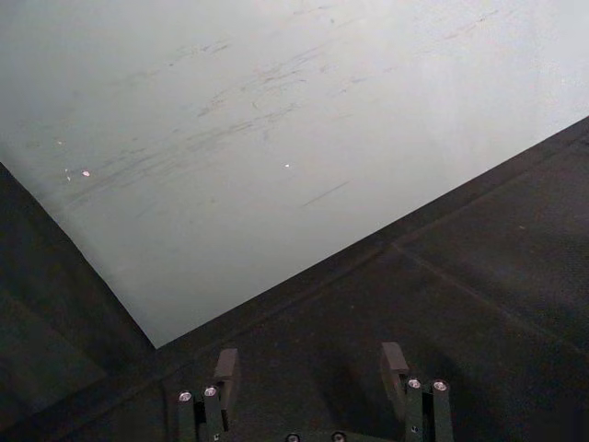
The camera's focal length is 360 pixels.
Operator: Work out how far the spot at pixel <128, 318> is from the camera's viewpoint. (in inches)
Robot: ~26.6 inches
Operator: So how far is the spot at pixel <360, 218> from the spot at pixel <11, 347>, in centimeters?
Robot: ~65.6 centimeters
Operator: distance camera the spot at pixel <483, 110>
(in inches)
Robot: ~33.2 inches
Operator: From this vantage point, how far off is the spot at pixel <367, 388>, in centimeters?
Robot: ~28.5 centimeters
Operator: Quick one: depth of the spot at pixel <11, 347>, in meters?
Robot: ~0.517 meters
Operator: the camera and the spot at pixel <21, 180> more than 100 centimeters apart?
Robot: no
